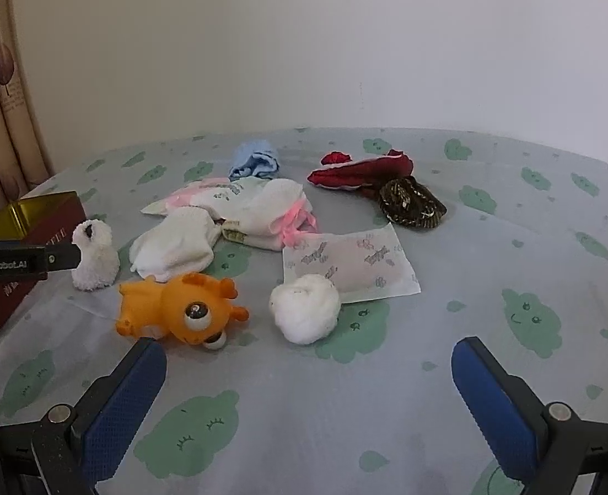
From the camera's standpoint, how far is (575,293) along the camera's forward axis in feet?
0.698

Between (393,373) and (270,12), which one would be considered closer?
(393,373)

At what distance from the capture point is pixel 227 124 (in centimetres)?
62.8

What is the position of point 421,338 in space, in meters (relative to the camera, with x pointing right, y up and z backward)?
(0.077, -0.059, -0.208)

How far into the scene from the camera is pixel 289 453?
0.154 m

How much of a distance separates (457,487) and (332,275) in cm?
17.5

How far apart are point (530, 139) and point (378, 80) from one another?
0.292 m

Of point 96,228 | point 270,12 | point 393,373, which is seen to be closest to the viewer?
point 393,373

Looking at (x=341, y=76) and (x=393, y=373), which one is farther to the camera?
(x=341, y=76)

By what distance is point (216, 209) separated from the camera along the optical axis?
336 millimetres

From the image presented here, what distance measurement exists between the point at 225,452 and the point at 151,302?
0.106 metres

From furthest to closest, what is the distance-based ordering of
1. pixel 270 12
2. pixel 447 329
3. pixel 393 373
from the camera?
pixel 270 12 → pixel 447 329 → pixel 393 373

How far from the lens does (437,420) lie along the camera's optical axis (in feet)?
0.521

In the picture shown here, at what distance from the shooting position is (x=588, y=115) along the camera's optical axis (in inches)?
16.35

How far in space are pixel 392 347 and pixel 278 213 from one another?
0.538 ft

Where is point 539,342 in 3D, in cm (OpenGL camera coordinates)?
(16.1, -6.6, -18.6)

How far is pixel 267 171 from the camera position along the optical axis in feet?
1.332

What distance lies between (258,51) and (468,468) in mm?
625

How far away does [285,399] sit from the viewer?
0.183 metres

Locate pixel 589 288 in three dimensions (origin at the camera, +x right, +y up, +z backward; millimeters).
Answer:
(244, -36, -214)

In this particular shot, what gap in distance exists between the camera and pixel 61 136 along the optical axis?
750mm

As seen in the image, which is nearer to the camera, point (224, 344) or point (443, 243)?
point (224, 344)

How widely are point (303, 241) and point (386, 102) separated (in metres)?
0.363
